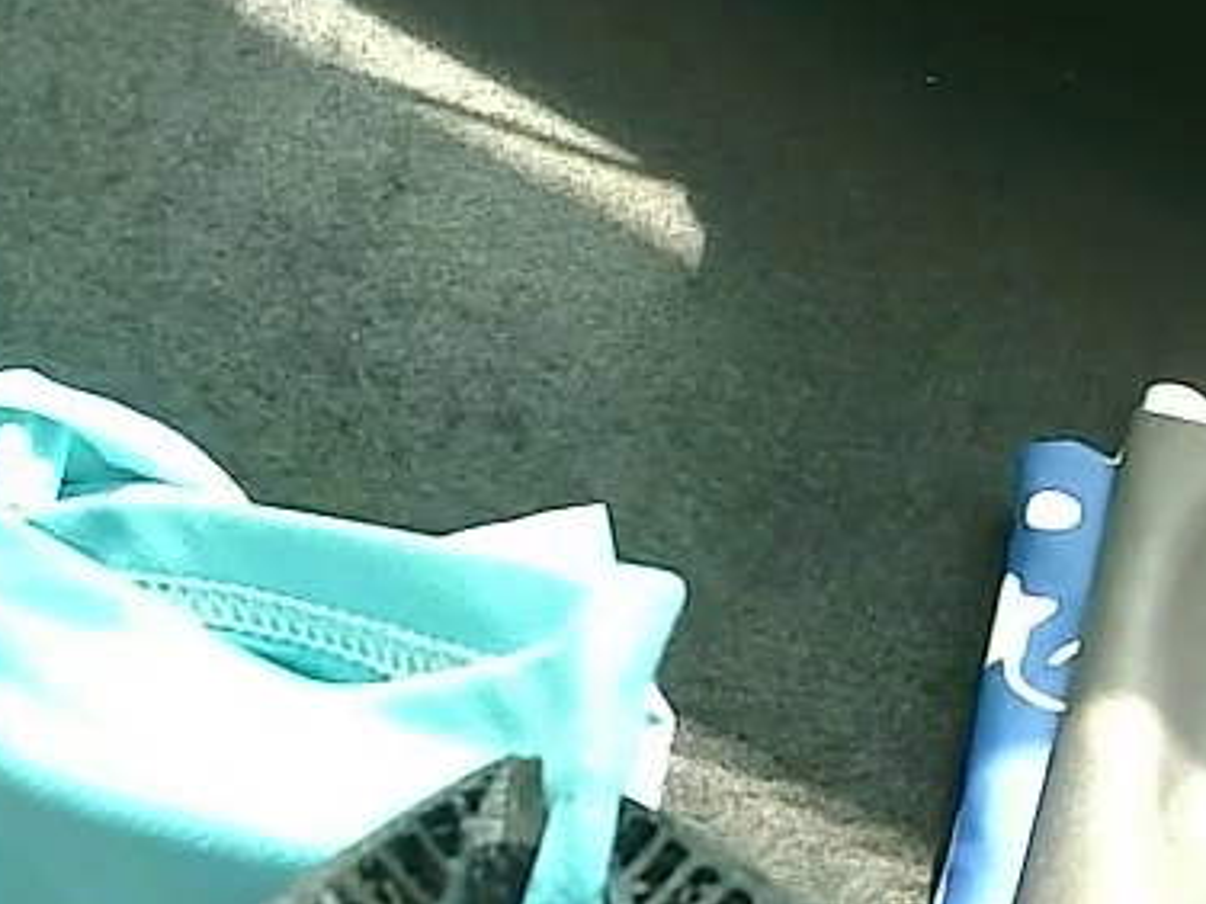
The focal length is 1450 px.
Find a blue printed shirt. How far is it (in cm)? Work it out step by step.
Location: (1044, 742)
Edges: (973, 725), (1052, 741)
Size in the image = sqrt((1052 - 973)^2 + (741 - 725)^2) = 81 px
Physical size ≈ 1.7 cm
Depth = focal length * physical size / size in the image = 1450 * 1.7 / 81 = 30.4 cm
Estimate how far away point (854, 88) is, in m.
0.377
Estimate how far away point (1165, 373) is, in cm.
37.1
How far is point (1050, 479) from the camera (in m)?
0.322
